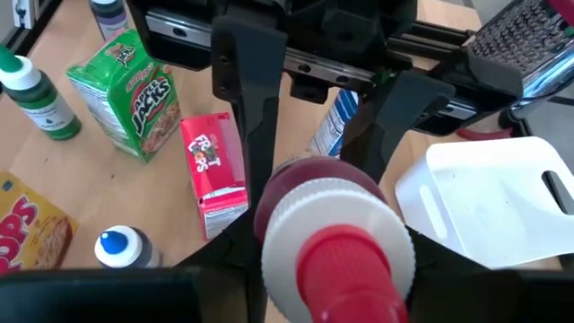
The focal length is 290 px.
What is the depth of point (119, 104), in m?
0.25
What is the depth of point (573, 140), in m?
1.83
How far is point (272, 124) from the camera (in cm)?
11.9
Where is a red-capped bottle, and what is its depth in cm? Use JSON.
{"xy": [316, 243], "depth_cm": 4.6}
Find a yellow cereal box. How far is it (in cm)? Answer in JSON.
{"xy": [37, 227], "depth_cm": 22.8}
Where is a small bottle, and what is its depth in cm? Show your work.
Pixel: (29, 85)
Endpoints: (21, 106), (49, 79)
Size in the image = √((49 - 21)² + (106 - 79)²) = 39 px
True size ≈ 3.5 cm
Depth = focal length × true size / size in the image = 290 × 3.5 / 39 = 26.0 cm
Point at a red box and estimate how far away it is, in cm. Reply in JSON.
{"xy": [212, 143], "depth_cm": 21.7}
